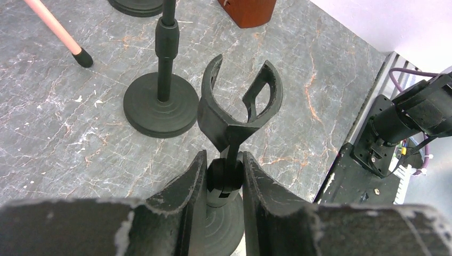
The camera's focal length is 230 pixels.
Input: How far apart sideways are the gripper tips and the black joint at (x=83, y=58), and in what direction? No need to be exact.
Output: Left by 0.21 m.
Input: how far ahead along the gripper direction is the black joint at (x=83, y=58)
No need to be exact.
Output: 0.21 m.
